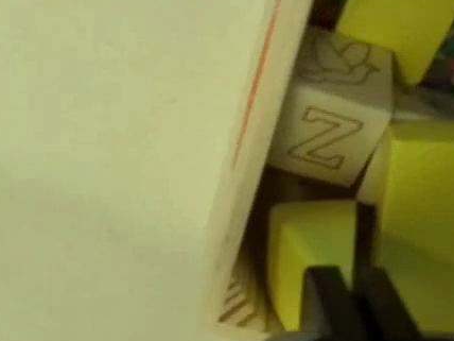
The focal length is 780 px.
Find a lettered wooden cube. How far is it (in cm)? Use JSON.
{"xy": [339, 96], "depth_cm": 19.4}
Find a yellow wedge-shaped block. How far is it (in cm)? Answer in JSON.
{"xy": [443, 154], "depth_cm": 19.0}
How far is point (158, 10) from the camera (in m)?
0.23
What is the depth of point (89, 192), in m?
0.26
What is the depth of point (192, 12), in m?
0.23
